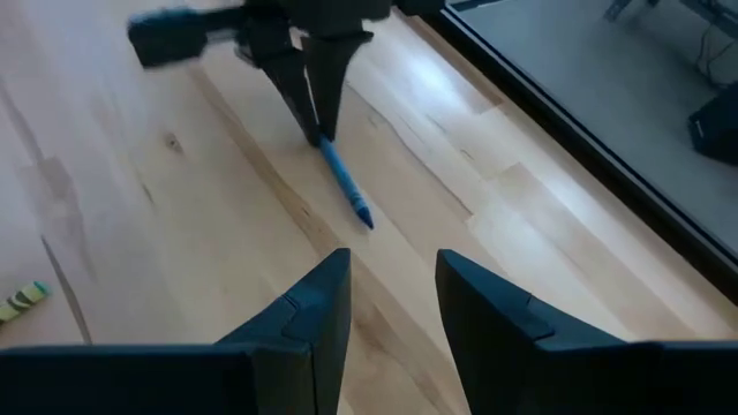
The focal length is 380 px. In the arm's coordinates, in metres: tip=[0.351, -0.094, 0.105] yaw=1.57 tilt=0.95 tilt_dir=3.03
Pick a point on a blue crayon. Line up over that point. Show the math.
Blue crayon: pixel (352, 194)
Going straight down, the gripper lands at: (353, 357)
Error right in the picture ≈ -0.005 m
Error up in the picture ≈ 0.103 m
Picture right, in the arm's axes = (cos(yaw), sin(yaw)) = (cos(1.57), sin(1.57)) = (0.001, 1.000)
Picture up, in the arm's axes = (-sin(yaw), cos(yaw)) = (-1.000, 0.001)
Move = error right × picture right + error up × picture up = -0.005 × (0.001, 1.000) + 0.103 × (-1.000, 0.001) = (-0.103, -0.005) m
Goal = tip + move = (0.351, -0.094) + (-0.103, -0.005) = (0.248, -0.099) m
Length of the move = √((-0.103)² + (-0.005)²) = 0.103 m
Lined up before moving (within 0.02 m)? 0.103 ≥ 0.02, so no
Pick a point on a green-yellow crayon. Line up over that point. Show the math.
Green-yellow crayon: pixel (35, 292)
Going straight down, the gripper lands at: (353, 357)
Error right in the picture ≈ -0.163 m
Error up in the picture ≈ 0.022 m
Picture right, in the arm's axes = (cos(yaw), sin(yaw)) = (cos(1.57), sin(1.57)) = (0.001, 1.000)
Picture up, in the arm's axes = (-sin(yaw), cos(yaw)) = (-1.000, 0.001)
Move = error right × picture right + error up × picture up = -0.163 × (0.001, 1.000) + 0.022 × (-1.000, 0.001) = (-0.022, -0.163) m
Goal = tip + move = (0.351, -0.094) + (-0.022, -0.163) = (0.329, -0.257) m
Length of the move = √((-0.022)² + (-0.163)²) = 0.164 m
Lined up before moving (within 0.02 m)? 0.164 ≥ 0.02, so no
